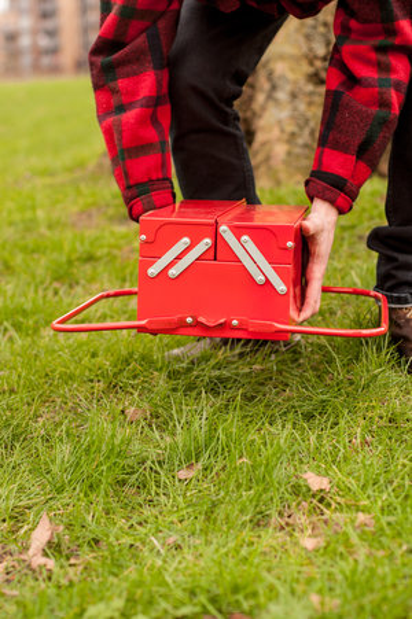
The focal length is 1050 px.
(1) Is the gap between the camera and the red metal box near <220, 275> smaller than 3 ft? Reply YES or NO.
Solution: NO
(2) The spot at <246, 509> is how far from the camera (feet)? No need to be exact. Answer in a sentence.
Solution: It's about 4 ft away.
(3) distance camera the spot at <400, 225>
I need it in feet. No need to be exact. Answer in a sentence.
Solution: The spot at <400, 225> sits about 5 ft away.
(4) What's the distance from my viewpoint to the spot at <282, 374> (feet)? No need to be exact. Tell me briefly.
Solution: 5 ft, roughly.
(5) What's the distance between the spot at <246, 509> and the spot at <170, 41> (feet)? No need to be exact. Tell me briefly.
Solution: roughly 2 ft
